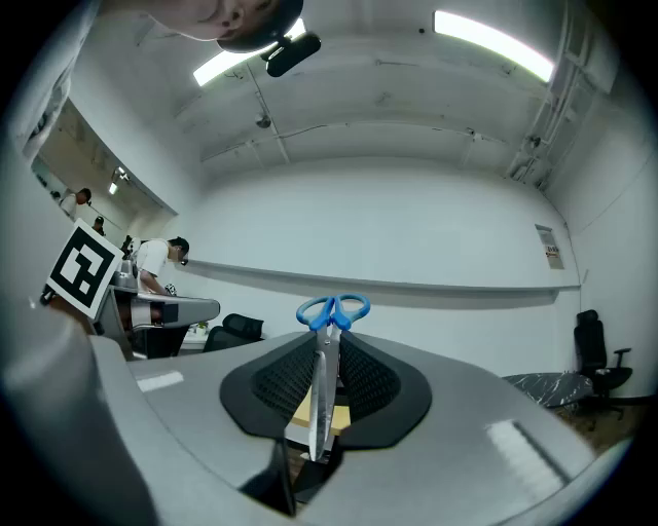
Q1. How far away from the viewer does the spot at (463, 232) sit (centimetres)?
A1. 110.8

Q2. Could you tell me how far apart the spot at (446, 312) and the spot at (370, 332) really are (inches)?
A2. 25.0

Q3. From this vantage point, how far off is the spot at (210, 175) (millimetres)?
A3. 2205

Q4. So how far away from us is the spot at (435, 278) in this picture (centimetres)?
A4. 100.2

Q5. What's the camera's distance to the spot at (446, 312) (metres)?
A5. 1.025

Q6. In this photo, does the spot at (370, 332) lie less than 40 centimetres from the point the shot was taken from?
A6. no

